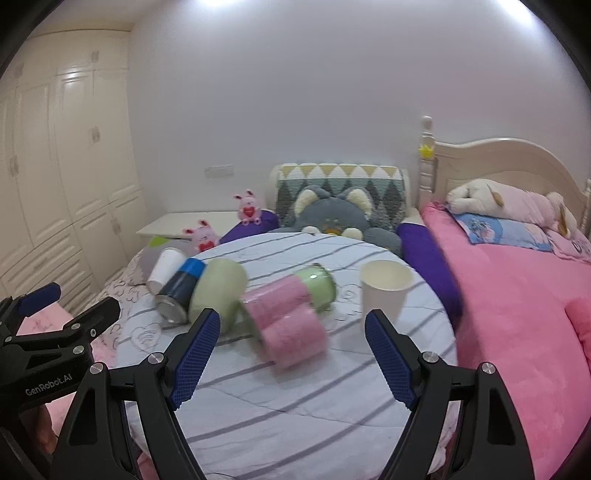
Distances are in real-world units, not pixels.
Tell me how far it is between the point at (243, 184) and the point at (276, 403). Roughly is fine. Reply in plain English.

The direct distance between the point at (243, 184) and the point at (276, 403) works out to 1381 millimetres.

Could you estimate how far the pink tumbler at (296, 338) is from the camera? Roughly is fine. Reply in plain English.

From the lens, the pink tumbler at (296, 338) is about 236 millimetres away.

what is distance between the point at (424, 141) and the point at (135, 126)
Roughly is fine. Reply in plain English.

In the real scene, the point at (424, 141) and the point at (135, 126) are separated by 2137 millimetres, point to point.

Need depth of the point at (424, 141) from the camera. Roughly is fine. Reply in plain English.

The point at (424, 141) sits 916 millimetres from the camera.

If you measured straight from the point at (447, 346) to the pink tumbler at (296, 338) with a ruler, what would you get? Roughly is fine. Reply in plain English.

A string stretched from the point at (447, 346) to the pink tumbler at (296, 338) would measure 210 millimetres.

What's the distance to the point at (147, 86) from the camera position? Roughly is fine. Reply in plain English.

The estimated depth of the point at (147, 86) from the camera is 1168 millimetres.

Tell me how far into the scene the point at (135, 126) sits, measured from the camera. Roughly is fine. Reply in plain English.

From the lens, the point at (135, 126) is about 1380 millimetres away.

